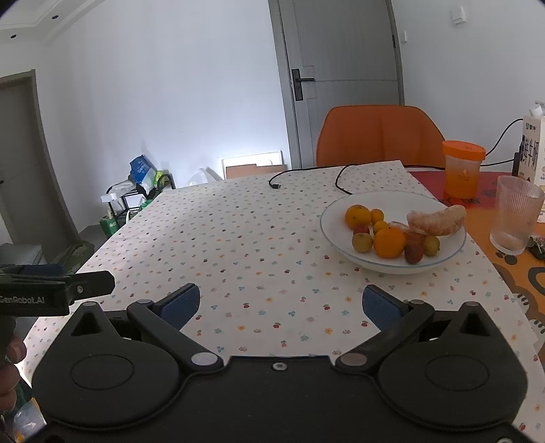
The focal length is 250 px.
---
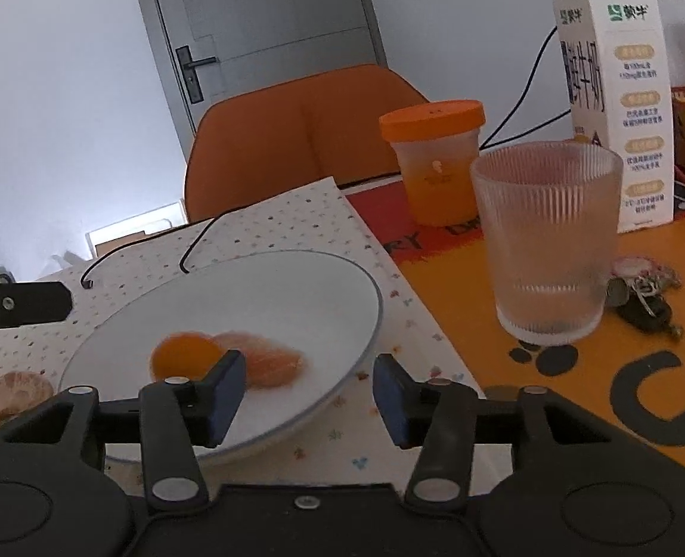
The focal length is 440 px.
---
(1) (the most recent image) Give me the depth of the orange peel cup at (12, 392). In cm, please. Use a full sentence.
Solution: Measured from the camera, the orange peel cup at (12, 392) is 27 cm away.
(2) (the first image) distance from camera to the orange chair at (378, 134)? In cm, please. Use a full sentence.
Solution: The orange chair at (378, 134) sits 80 cm from the camera.
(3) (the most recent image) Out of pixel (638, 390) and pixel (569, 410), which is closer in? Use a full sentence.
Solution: Between pixel (638, 390) and pixel (569, 410), the one more in the foreground is pixel (569, 410).
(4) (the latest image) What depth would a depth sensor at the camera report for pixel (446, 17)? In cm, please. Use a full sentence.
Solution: The distance from the camera to pixel (446, 17) is 107 cm.
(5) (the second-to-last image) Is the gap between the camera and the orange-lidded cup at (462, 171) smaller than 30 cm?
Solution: No.
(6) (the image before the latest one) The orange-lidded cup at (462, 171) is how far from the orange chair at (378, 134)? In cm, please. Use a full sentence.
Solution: The Euclidean distance from the orange chair at (378, 134) to the orange-lidded cup at (462, 171) measures 44 cm.
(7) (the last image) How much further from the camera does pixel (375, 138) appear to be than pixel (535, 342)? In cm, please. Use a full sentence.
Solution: The depth offset of pixel (375, 138) relative to pixel (535, 342) is 52 cm.
